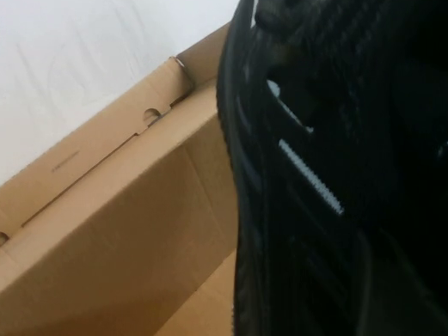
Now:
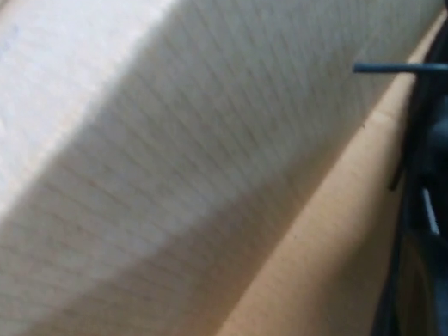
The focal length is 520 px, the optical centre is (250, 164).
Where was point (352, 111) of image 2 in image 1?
[180, 286]
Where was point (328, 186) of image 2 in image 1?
[168, 326]
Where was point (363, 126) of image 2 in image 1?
[192, 297]
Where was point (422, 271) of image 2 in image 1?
on the gripper
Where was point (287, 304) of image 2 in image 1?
out of view
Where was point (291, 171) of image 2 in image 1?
[140, 310]
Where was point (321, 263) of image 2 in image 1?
out of view
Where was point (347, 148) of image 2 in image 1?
[182, 307]
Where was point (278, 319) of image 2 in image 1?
out of view
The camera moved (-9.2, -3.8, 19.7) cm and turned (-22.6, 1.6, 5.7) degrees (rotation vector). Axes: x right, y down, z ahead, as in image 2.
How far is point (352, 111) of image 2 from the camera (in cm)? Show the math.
Same point in image 1: (180, 286)
Lens distortion: small
With the camera's turn undone = (180, 286) rotated by (22.6, -1.6, -5.7) degrees = (168, 85)
Disparity in x = 168 − 352 = -184 px
Pixels from centre = 168 − 250 = -82 px
Depth = (focal length × move right − pixels from centre × move ahead) / disparity = (520 × (-9.2) − (-82) × 19.7) / (-184) = (-4784 − (-1615.4)) / (-184) = -3168.6 / (-184) = 17.2 cm
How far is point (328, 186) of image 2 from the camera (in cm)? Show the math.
Same point in image 1: (168, 326)
Lens distortion: small
With the camera's turn undone = (168, 326) rotated by (22.6, -1.6, -5.7) degrees = (163, 124)
Disparity in x = 163 − 328 = -165 px
Pixels from centre = 163 − 250 = -87 px
Depth = (focal length × move right − pixels from centre × move ahead) / disparity = (520 × (-9.2) − (-87) × 19.7) / (-165) = (-4784 − (-1713.9)) / (-165) = -3070.1 / (-165) = 18.6 cm
